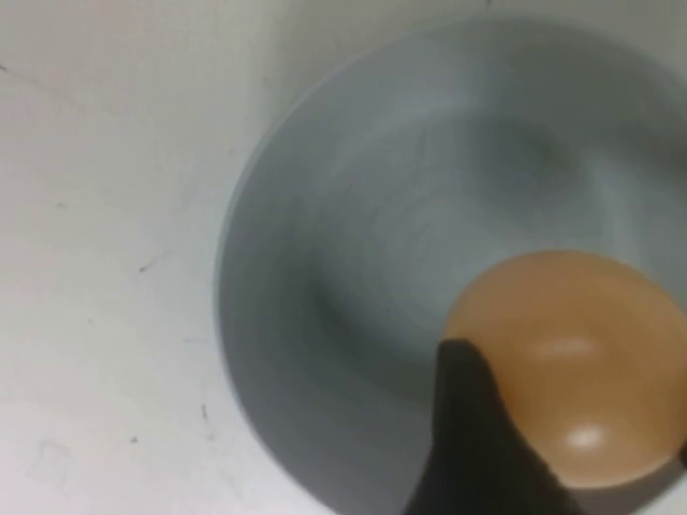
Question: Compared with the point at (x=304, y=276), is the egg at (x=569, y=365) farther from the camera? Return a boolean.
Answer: False

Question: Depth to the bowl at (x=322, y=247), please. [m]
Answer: 0.195

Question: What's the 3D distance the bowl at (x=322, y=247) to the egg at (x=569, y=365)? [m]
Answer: 0.094

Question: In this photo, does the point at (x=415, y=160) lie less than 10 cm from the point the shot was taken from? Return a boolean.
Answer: False

